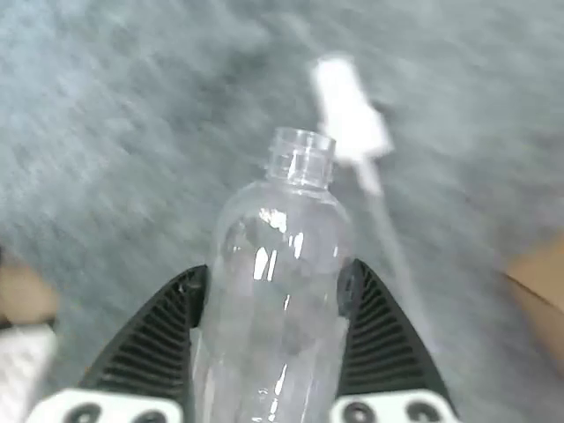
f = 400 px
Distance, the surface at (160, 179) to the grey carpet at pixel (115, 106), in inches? ~1.4 in
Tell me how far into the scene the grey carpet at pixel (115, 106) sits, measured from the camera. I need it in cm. Roughly 17.1 cm.
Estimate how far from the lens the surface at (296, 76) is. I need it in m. Around 0.168 m.
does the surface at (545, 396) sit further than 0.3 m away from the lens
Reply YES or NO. NO
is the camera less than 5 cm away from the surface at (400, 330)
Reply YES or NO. NO
